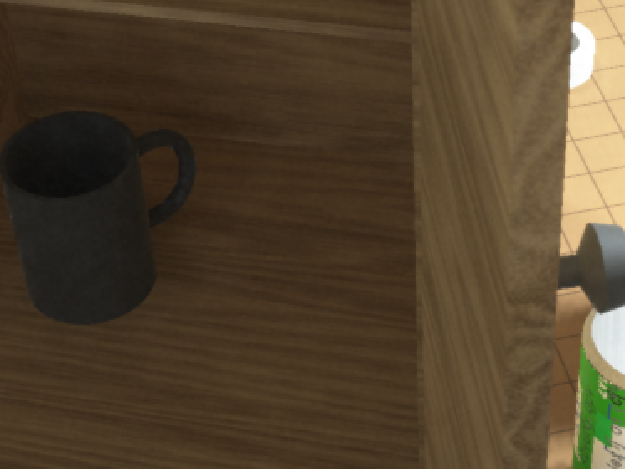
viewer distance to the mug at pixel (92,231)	886 millimeters
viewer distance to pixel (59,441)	872 millimeters
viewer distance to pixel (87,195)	870 millimeters
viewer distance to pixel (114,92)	1033 millimeters
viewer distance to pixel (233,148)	1031 millimeters
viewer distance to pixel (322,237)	971 millimeters
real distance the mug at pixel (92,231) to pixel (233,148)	167 millimeters
